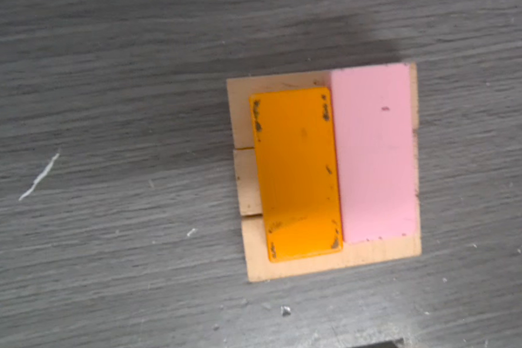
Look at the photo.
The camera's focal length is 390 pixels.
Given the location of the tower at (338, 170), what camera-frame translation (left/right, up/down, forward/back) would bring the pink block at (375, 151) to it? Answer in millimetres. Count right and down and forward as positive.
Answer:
(-14, 7, -1)
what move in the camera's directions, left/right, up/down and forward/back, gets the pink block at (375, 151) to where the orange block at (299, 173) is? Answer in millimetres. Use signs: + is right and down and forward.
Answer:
(-28, 8, -2)
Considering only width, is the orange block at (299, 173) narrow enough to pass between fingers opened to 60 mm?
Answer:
yes
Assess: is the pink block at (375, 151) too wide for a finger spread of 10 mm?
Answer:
yes
